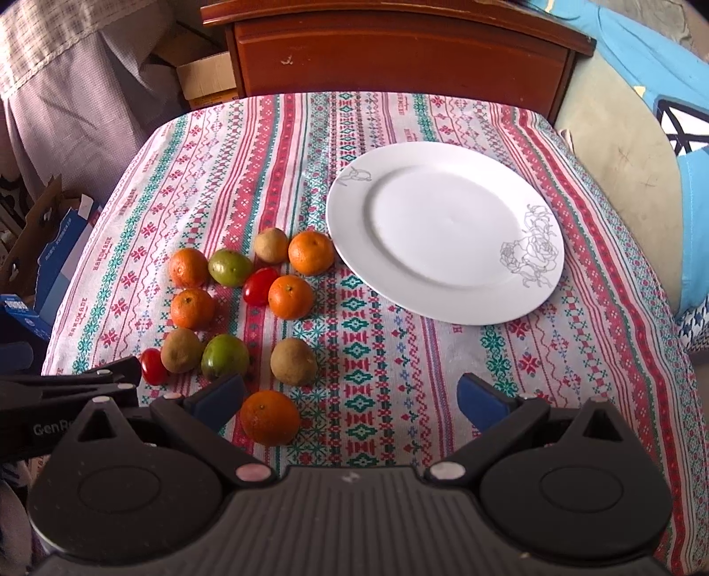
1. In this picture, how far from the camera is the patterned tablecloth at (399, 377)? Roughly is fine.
The camera is 20 cm from the patterned tablecloth at (399, 377).
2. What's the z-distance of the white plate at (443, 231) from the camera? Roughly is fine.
About 26 cm.
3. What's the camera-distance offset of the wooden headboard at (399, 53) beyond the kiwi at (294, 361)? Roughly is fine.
Depth difference is 13 cm.
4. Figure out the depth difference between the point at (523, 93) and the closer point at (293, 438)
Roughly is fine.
Estimated 17 cm.
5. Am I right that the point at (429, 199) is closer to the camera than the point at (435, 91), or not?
Yes.
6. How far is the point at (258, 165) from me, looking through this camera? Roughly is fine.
About 32 cm.
